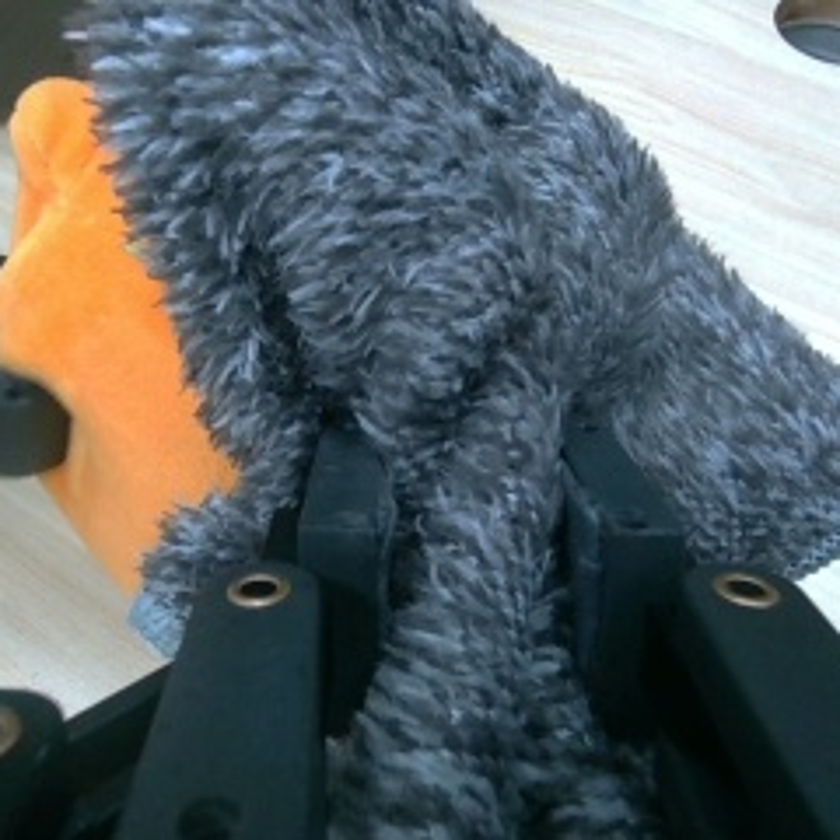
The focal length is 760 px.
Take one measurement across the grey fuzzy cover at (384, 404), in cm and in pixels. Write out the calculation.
Actual size ≈ 9.3 cm
Edges: (143, 630), (649, 157)
Apparent size = √((649 − 143)² + (630 − 157)²) = 693 px
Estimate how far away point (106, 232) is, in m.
0.117
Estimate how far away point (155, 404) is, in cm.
11.3
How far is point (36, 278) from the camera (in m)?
0.118
